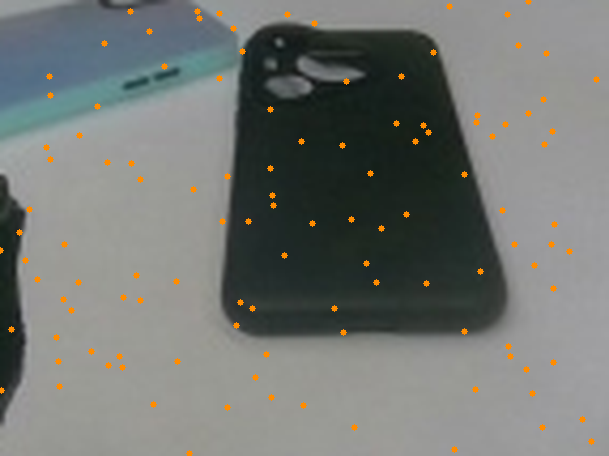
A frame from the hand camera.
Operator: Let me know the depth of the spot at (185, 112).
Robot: 34.0 cm.
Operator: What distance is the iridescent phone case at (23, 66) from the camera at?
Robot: 35.5 cm.
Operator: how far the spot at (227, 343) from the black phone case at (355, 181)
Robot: 7.0 cm.
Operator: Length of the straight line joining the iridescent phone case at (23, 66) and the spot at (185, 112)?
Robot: 6.9 cm.
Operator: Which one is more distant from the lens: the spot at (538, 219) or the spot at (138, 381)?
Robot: The spot at (538, 219).
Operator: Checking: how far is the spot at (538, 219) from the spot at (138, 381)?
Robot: 13.3 cm.
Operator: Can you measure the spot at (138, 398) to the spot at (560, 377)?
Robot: 10.7 cm.
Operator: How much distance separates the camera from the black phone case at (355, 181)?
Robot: 28.8 cm.
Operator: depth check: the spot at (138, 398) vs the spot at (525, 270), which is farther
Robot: The spot at (525, 270).
